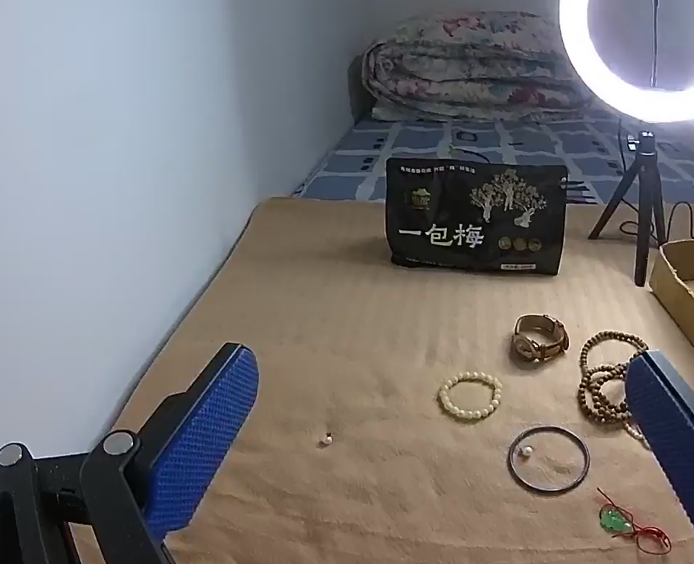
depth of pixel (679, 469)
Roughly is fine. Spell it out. seven centimetres
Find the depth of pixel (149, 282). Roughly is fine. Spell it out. fifty-two centimetres
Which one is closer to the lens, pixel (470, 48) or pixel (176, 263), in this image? pixel (176, 263)
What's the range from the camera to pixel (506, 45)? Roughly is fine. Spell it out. one hundred five centimetres
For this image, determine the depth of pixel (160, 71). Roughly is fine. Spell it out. forty-eight centimetres
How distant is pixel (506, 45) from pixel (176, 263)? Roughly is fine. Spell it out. one hundred three centimetres
